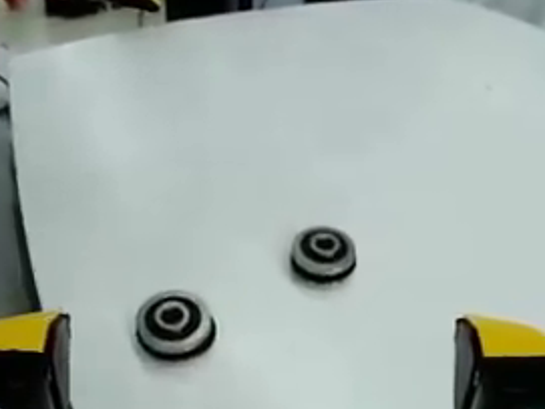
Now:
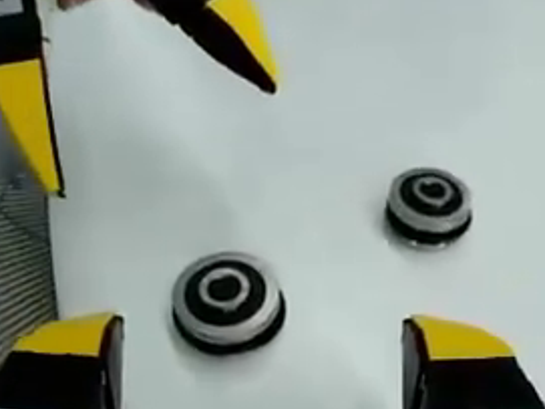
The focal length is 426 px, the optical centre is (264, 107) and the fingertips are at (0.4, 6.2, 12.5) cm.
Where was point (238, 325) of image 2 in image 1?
[183, 340]
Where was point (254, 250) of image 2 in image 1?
[192, 289]
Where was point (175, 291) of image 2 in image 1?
[138, 316]
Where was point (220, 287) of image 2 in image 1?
[169, 315]
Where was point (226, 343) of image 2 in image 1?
[174, 352]
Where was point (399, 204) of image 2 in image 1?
[299, 254]
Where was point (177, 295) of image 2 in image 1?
[139, 319]
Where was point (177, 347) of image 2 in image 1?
[138, 355]
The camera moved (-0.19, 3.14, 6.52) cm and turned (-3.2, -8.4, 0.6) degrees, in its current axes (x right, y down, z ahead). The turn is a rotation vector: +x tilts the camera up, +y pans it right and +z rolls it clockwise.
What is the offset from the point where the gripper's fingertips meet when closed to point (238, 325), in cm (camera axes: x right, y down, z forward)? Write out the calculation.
Same point in image 1: (183, 340)
Lens distortion: too large to triangulate
Estimated depth ~ 14.0 cm
Right of the camera ~ -0.9 cm
Down from the camera ~ 7.9 cm
From the fingertips = (right, down, depth) - fingertips = (-0.9, 7.9, 14.0) - (0.4, 6.2, 12.5) = (-1.3, 1.7, 1.5) cm
Would closing now pinch that exact spot? maybe
